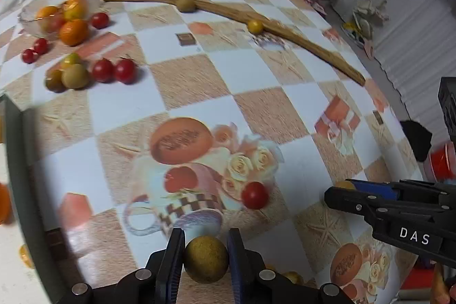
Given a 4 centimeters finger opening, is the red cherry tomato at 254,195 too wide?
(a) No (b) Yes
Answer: (a) No
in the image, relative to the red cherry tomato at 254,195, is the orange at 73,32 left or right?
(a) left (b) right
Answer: (a) left
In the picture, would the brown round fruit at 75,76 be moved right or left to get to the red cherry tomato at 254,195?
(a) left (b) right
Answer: (b) right
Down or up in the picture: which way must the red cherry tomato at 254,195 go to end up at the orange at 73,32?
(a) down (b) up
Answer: (b) up
